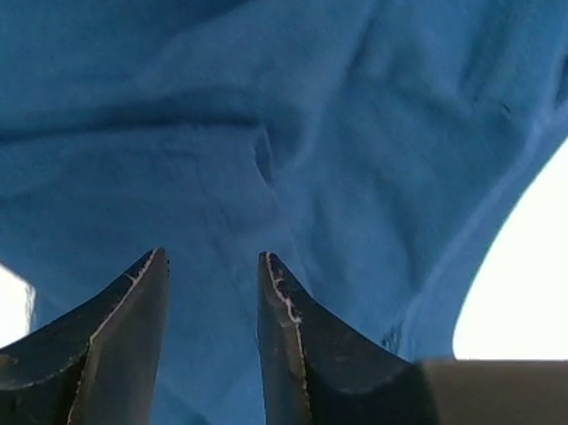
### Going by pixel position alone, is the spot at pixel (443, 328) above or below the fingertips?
below

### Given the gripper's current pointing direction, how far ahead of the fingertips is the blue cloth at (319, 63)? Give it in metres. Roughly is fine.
0.04 m

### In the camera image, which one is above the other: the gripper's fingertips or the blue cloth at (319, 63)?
the blue cloth at (319, 63)

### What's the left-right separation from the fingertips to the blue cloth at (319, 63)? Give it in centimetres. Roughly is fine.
right: 3 cm

